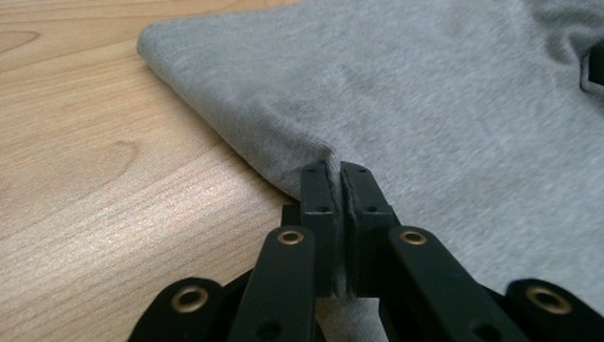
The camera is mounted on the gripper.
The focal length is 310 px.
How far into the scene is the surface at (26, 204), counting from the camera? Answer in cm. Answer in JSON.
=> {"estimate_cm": 10.0}
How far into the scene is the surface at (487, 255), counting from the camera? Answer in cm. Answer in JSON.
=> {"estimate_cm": 10.4}
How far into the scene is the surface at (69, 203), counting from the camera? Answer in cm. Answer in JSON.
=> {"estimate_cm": 10.3}
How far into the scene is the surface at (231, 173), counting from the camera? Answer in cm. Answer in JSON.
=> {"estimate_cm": 12.0}
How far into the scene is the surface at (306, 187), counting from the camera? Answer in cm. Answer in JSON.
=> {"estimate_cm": 9.0}
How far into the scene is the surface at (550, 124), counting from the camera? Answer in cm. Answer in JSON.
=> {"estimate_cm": 16.4}
